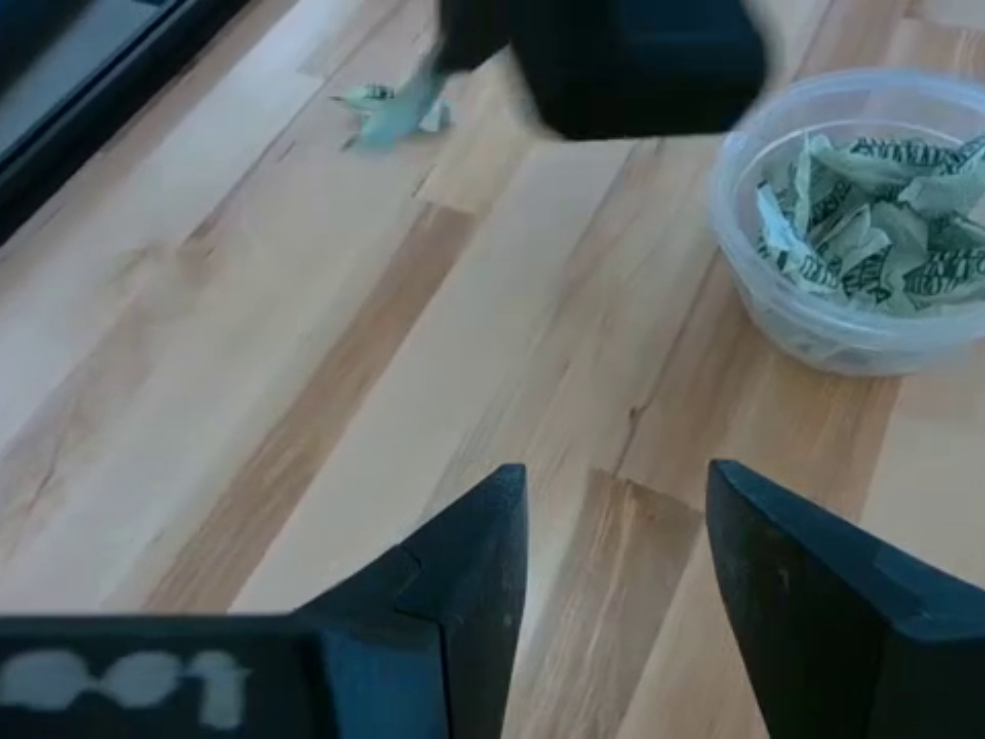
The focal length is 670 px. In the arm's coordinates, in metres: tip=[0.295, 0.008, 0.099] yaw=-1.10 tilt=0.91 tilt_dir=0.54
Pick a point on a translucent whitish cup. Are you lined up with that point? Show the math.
Translucent whitish cup: pixel (889, 103)
Spot straight below the gripper: (631, 626)
Gap right in the image ≈ 0.098 m
Gap up in the image ≈ 0.154 m
Image right, in the arm's axes = (cos(yaw), sin(yaw)) = (cos(-1.10), sin(-1.10)) = (0.454, -0.891)
Image up, in the arm's axes = (-sin(yaw), cos(yaw)) = (0.891, 0.454)
Move = gap right × image right + gap up × image up = 0.098 × (0.454, -0.891) + 0.154 × (0.891, 0.454) = (0.182, -0.017) m
Target = tip + move = (0.295, 0.008) + (0.182, -0.017) = (0.477, -0.009) m
Length of the move = √(0.182² + (-0.017)²) = 0.183 m
Lined up (within 0.02 m)? 0.183 ≥ 0.02, so no
